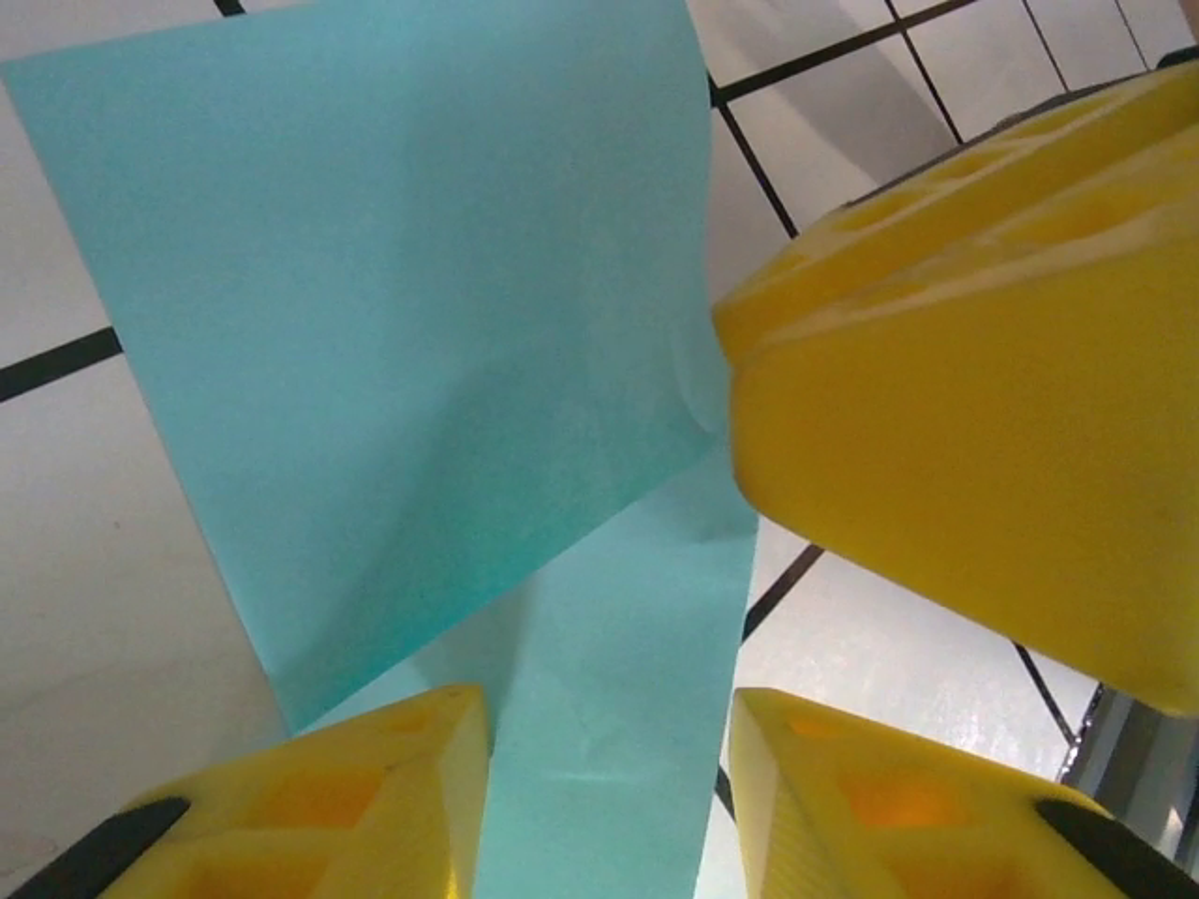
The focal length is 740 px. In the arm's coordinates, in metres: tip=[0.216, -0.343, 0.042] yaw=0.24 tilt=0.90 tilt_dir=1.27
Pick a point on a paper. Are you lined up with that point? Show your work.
Paper: at (375, 338)
Spot straight below the gripper: (495, 709)
Gap right in the image ≈ -0.025 m
Gap up in the image ≈ 0.059 m
Image right, in the arm's axes = (cos(yaw), sin(yaw)) = (cos(0.24), sin(0.24)) = (0.971, 0.238)
Image up, in the arm's axes = (-sin(yaw), cos(yaw)) = (-0.238, 0.971)
Move = gap right * image right + gap up * image up = -0.025 * (0.971, 0.238) + 0.059 * (-0.238, 0.971) = (-0.038, 0.051) m
Goal = tip + move = (0.216, -0.343) + (-0.038, 0.051) = (0.178, -0.292) m
Length of the move = sqrt((-0.038)^2 + 0.051^2) = 0.064 m
Lined up (within 0.02 m)? 0.064 >= 0.02, so no
